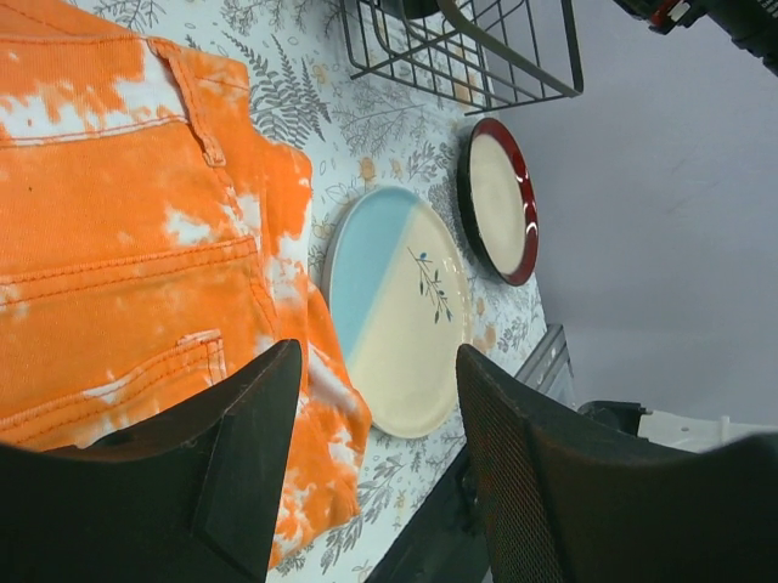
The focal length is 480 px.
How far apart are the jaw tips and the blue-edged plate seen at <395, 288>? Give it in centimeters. Around 24.8 cm
